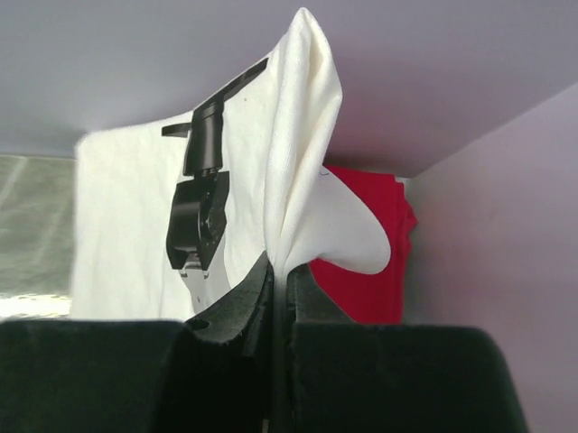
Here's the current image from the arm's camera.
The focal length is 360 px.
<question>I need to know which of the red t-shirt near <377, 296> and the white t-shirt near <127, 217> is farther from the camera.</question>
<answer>The red t-shirt</answer>
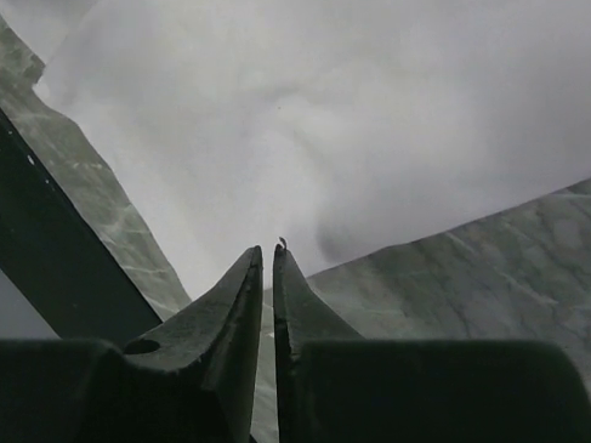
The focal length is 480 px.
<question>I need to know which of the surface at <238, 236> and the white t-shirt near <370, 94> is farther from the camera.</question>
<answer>The surface at <238, 236></answer>
